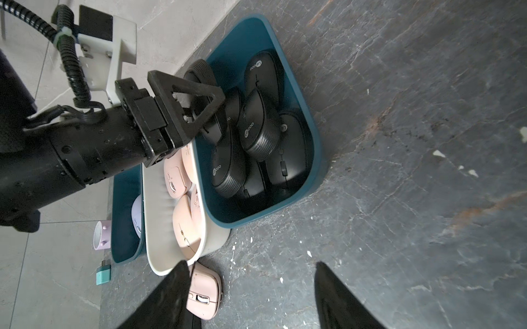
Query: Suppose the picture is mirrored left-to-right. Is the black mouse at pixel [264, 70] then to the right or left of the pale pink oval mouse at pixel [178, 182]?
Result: left
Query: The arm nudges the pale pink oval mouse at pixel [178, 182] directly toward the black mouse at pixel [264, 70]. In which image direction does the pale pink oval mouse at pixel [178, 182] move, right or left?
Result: right
